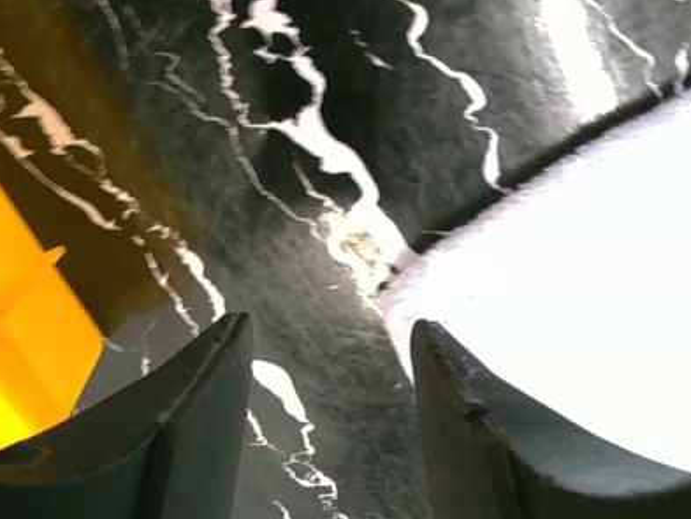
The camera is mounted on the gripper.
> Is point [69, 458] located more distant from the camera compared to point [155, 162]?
No.
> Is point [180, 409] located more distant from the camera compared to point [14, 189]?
No.
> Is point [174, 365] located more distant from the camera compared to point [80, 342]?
No.
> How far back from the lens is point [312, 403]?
Roughly 21.6 centimeters.
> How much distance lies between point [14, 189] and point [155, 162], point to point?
Roughly 4.2 centimeters.
